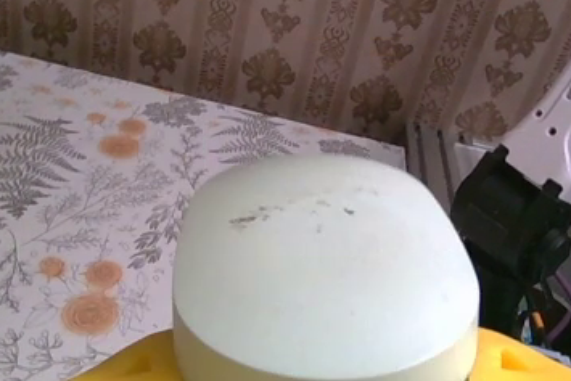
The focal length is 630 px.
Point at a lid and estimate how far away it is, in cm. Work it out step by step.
Position in the image: (325, 283)
Edges: (174, 297), (478, 297)
Span in pixels = 478 - 174 = 304 px
Real span ≈ 3.7 cm
Distance = focal length · real span / span in pixels = 630 · 3.7 / 304 = 7.7 cm
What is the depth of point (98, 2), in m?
0.767
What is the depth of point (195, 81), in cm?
81.2
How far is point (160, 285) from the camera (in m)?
0.494
